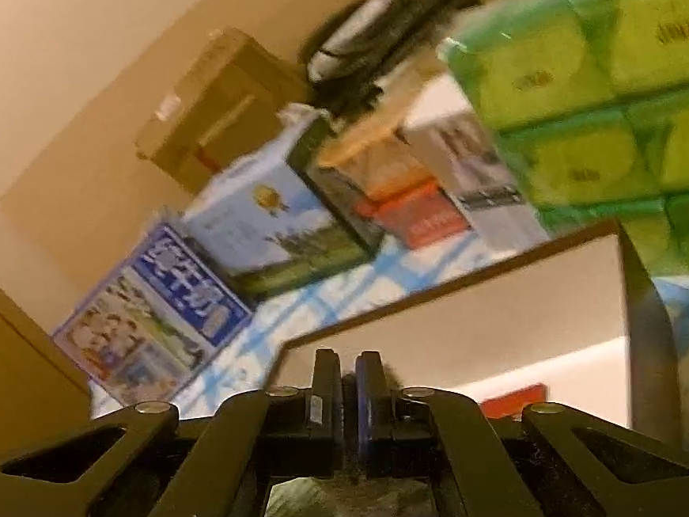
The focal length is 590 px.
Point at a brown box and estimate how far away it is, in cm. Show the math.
Position in the image: (217, 116)
Opposite edges: (173, 177), (270, 54)
Apparent size = √((270 - 173)² + (177 - 54)²) = 157 px
True size ≈ 40.8 cm
Distance = focal length · true size / apparent size = 590 · 40.8 / 157 = 153.3 cm
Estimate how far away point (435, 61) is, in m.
1.156
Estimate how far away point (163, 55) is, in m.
1.593
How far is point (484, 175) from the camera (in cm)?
57.4
